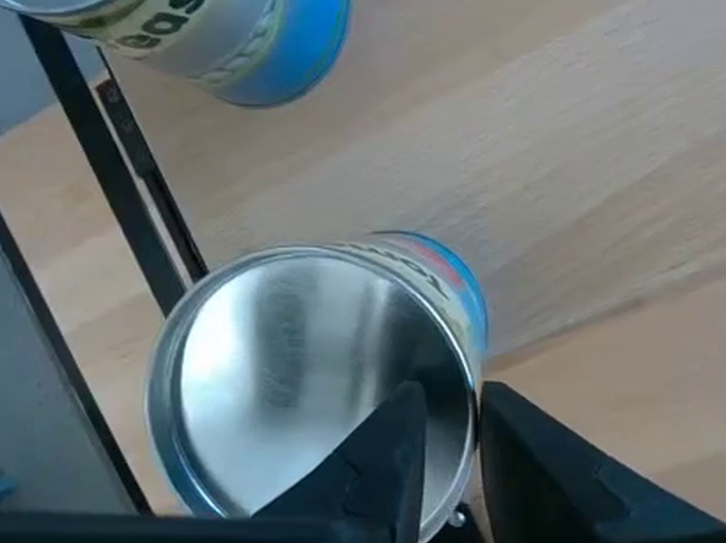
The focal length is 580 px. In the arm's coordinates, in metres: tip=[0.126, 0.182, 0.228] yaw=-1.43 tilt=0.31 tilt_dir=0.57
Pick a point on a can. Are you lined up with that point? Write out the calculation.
Can: at (323, 321)
Going straight down, the gripper lands at: (449, 402)
Offset right in the picture ≈ -0.026 m
Offset up in the picture ≈ 0.016 m
Picture right, in the arm's axes = (cos(yaw), sin(yaw)) = (cos(-1.43), sin(-1.43)) = (0.140, -0.990)
Picture up, in the arm's axes = (-sin(yaw), cos(yaw)) = (0.990, 0.140)
Move = offset right · picture right + offset up · picture up = -0.026 · (0.140, -0.990) + 0.016 · (0.990, 0.140) = (0.012, 0.028) m
Target = tip + move = (0.126, 0.182) + (0.012, 0.028) = (0.138, 0.210) m
Distance to move = √(0.012² + 0.028²) = 0.030 m
Lined up (within 0.02 m)? 0.030 ≥ 0.02, so no
